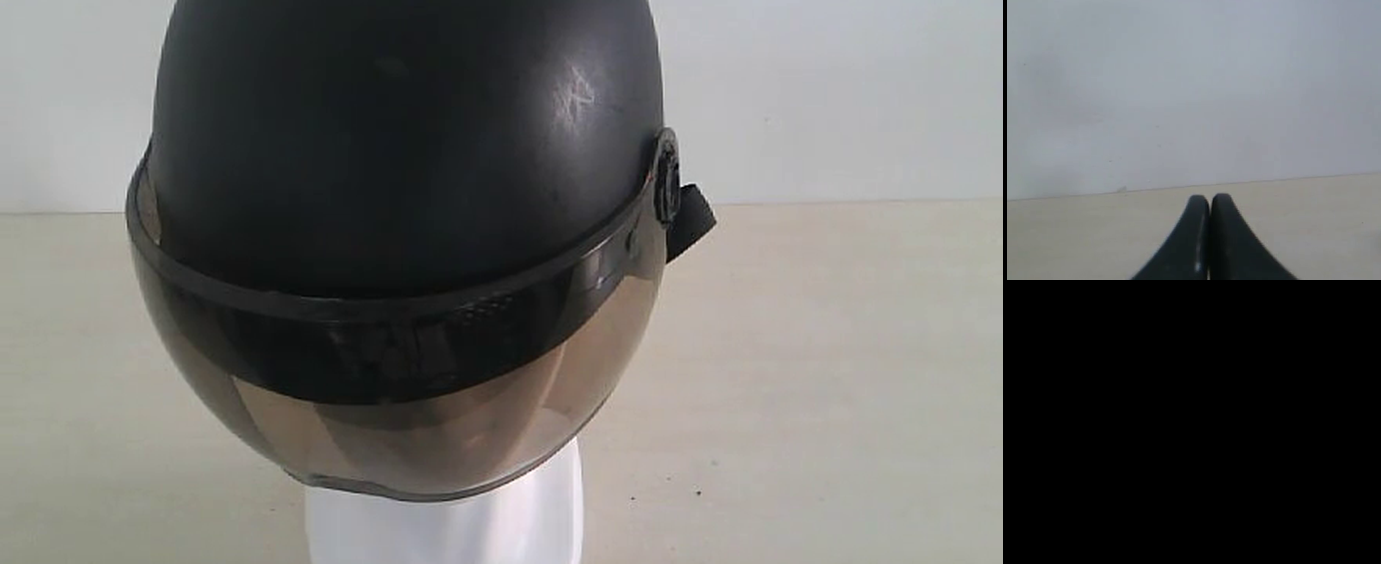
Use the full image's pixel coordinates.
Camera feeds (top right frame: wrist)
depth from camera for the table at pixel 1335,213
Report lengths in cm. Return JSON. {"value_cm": 60.5}
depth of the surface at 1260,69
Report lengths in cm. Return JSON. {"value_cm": 63.9}
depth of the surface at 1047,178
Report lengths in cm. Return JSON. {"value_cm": 78.1}
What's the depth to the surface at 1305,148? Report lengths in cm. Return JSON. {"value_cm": 69.4}
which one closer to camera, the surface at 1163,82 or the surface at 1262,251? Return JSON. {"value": "surface at 1262,251"}
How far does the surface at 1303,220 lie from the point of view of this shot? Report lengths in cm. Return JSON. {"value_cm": 60.2}
